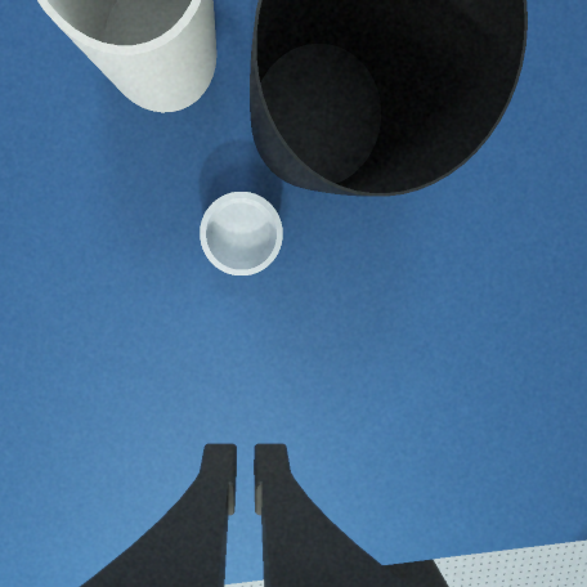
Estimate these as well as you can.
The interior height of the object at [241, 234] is 1.5 cm.
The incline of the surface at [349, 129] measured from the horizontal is 0°.
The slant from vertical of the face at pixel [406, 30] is 4°.
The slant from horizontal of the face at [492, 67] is 88°.
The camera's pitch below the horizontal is 73°.
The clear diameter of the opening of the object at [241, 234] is 4.5 cm.
